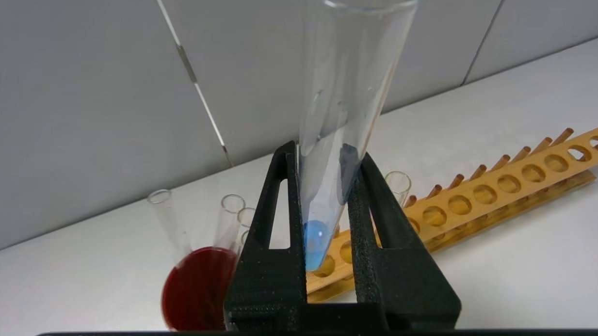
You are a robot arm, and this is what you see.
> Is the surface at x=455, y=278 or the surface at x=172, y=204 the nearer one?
The surface at x=455, y=278 sits closer.
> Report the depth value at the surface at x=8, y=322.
I'd say 0.366 m.
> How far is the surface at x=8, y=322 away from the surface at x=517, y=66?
Straight line: 0.814 m.
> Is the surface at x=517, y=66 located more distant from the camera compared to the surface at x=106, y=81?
yes
